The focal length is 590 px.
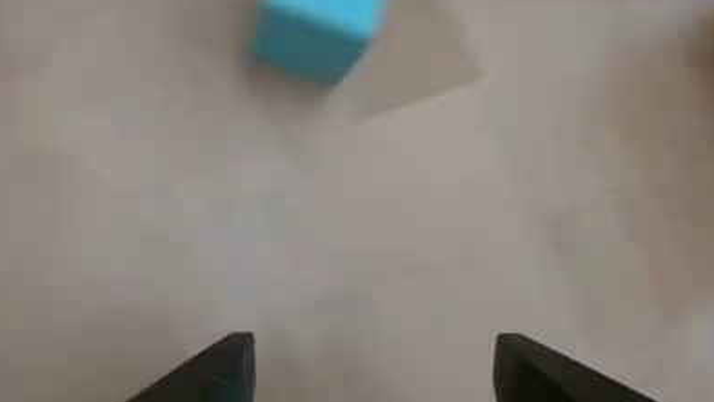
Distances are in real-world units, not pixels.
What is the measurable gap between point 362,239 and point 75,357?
0.083 meters

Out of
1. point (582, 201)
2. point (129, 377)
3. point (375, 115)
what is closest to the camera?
point (129, 377)

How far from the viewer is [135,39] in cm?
16.3

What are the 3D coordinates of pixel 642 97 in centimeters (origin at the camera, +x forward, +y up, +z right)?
(22.5, 3.7, 10.3)

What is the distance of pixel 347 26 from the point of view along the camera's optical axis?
0.506ft

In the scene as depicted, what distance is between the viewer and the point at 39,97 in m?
0.150

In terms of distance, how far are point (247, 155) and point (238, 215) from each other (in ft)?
0.058

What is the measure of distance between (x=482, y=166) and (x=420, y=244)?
0.035 meters

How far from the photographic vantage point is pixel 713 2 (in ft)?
0.822

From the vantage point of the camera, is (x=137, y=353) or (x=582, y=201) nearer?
(x=137, y=353)

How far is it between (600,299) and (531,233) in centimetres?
3.3

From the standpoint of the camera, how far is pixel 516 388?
0.304 ft

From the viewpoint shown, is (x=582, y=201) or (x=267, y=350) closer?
(x=267, y=350)

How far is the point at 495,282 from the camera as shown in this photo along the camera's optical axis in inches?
7.29

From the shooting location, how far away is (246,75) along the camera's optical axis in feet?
0.563

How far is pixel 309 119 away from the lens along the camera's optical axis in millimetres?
176

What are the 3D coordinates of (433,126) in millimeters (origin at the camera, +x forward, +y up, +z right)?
(190, 23, 24)

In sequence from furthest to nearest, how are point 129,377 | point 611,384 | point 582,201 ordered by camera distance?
1. point 582,201
2. point 129,377
3. point 611,384

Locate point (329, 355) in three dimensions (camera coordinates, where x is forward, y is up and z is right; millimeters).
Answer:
(161, -43, -8)

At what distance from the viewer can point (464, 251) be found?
0.184 m

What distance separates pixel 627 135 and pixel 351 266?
0.117 meters

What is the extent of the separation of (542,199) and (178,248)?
0.118 m

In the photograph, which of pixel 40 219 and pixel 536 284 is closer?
pixel 40 219
